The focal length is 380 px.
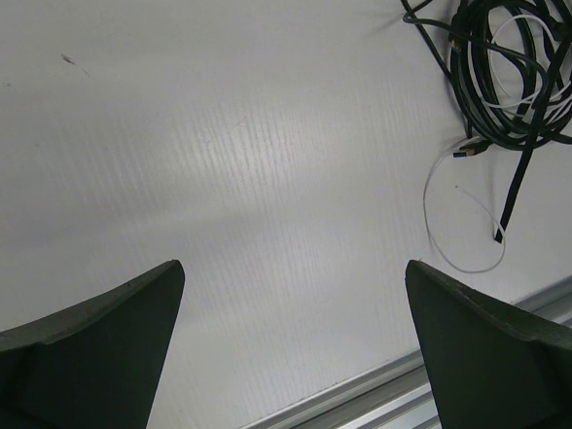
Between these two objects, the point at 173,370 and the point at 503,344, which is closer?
the point at 503,344

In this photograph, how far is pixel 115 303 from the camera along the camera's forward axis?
0.100m

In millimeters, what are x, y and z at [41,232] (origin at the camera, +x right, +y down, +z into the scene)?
(-142, 11, 224)

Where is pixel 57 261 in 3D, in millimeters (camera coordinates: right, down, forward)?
(-136, 28, 228)

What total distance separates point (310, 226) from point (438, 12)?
19.3 cm

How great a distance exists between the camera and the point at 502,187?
0.340 metres

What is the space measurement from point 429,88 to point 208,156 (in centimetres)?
18.2

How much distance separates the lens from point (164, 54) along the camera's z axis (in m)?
0.234

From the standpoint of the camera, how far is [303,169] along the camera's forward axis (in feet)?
0.895

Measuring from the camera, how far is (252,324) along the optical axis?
0.275 m

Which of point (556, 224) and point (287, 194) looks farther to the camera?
point (556, 224)

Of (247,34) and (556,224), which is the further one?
(556,224)

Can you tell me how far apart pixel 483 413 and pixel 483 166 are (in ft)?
0.946

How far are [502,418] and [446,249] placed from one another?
267 millimetres

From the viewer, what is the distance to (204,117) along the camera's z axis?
0.246 m

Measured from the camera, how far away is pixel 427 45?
29.4 cm

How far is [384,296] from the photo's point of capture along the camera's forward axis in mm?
312

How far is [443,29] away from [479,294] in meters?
0.264

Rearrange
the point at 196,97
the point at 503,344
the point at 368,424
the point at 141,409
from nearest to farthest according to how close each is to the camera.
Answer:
the point at 503,344
the point at 141,409
the point at 196,97
the point at 368,424

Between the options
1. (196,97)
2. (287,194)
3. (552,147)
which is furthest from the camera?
(552,147)

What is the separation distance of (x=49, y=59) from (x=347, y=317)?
26.1cm

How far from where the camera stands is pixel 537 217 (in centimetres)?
36.1

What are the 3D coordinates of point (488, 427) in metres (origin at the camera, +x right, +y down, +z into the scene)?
(0.046, 0.049, 0.083)
